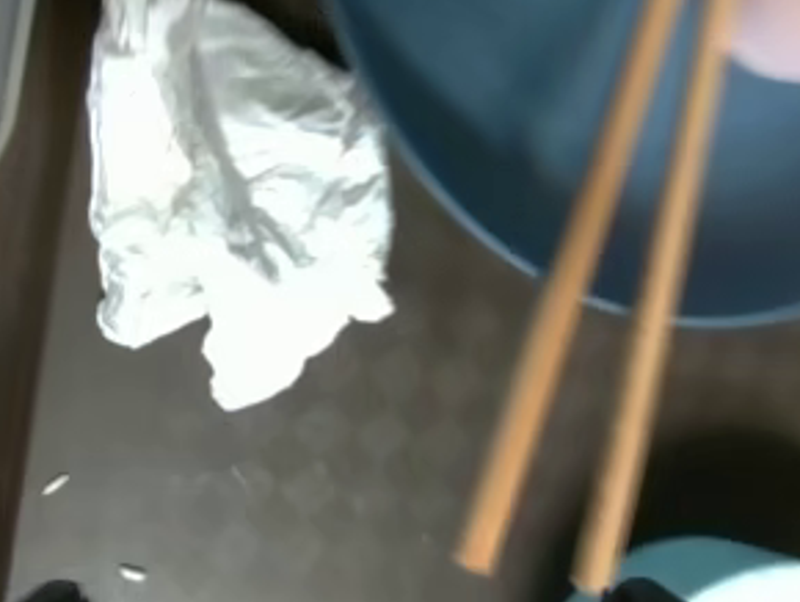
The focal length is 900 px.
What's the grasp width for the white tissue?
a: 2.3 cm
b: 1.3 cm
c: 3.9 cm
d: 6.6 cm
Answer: d: 6.6 cm
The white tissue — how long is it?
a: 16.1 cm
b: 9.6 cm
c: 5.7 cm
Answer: b: 9.6 cm
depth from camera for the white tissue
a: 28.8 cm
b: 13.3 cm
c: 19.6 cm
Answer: c: 19.6 cm
